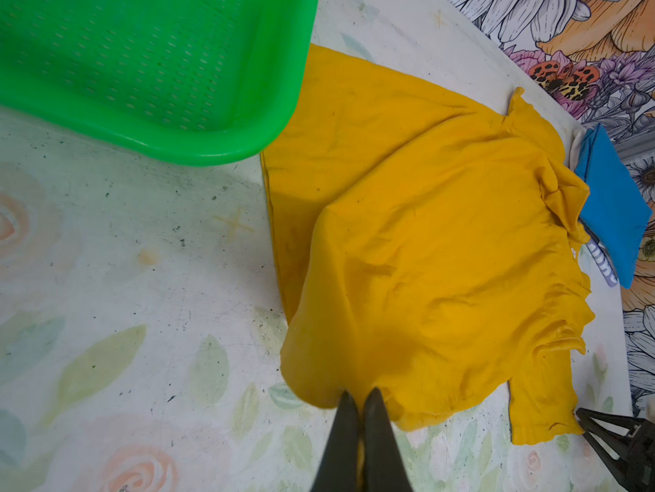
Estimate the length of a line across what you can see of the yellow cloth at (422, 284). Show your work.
Physical span ≈ 40.4 cm
Edge pixels: (406, 429), (444, 89)
Span in pixels = √((444 − 406)² + (429 − 89)²) = 342 px
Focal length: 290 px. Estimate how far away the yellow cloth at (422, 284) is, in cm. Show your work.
Depth = focal length × physical span / span in pixels = 290 × 40.4 / 342 = 34.3 cm
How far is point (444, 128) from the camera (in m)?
0.388
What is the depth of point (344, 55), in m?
0.328
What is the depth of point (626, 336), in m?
0.671
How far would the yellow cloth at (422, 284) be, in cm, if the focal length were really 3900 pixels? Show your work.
Depth = focal length × physical span / span in pixels = 3900 × 40.4 / 342 = 460.7 cm
